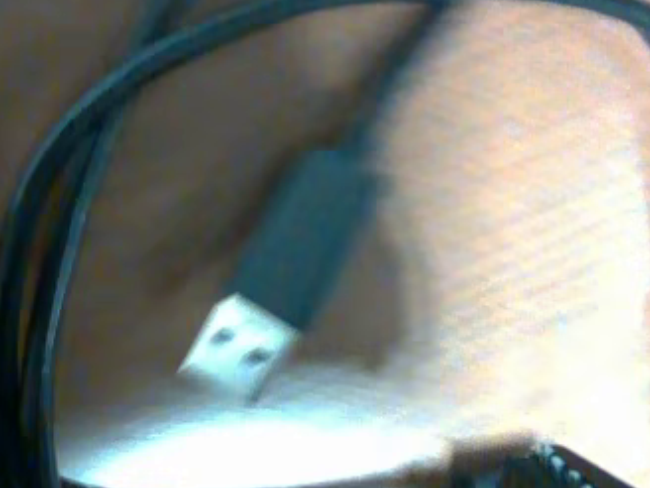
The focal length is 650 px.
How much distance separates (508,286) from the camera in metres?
0.13

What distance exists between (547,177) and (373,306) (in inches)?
1.69

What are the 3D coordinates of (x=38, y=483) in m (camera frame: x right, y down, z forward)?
(-0.044, 0.037, 0.093)

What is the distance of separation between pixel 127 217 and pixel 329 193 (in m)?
0.03

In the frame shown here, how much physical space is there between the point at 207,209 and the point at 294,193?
1.4cm

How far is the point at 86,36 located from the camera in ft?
0.29

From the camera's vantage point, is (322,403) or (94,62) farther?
(322,403)

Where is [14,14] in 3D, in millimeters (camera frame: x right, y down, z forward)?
(-43, -31, 84)

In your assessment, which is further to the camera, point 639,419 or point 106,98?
point 639,419

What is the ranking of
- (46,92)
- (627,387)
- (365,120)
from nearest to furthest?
1. (46,92)
2. (365,120)
3. (627,387)

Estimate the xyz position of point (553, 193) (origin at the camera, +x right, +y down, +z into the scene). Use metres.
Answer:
(0.043, -0.010, 0.129)

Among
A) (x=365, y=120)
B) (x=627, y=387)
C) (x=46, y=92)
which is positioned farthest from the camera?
(x=627, y=387)

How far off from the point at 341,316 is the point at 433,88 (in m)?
0.04

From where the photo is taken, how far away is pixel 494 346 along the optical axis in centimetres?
12.9

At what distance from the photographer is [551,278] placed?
132 millimetres

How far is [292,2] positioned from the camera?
0.10 metres

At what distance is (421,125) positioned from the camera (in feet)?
0.37

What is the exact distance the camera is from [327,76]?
105 millimetres

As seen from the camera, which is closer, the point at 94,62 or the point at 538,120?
the point at 94,62

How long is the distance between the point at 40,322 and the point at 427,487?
80mm

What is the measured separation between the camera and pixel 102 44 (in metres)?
0.09

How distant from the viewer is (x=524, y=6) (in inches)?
4.70

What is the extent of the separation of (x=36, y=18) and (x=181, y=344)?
53mm
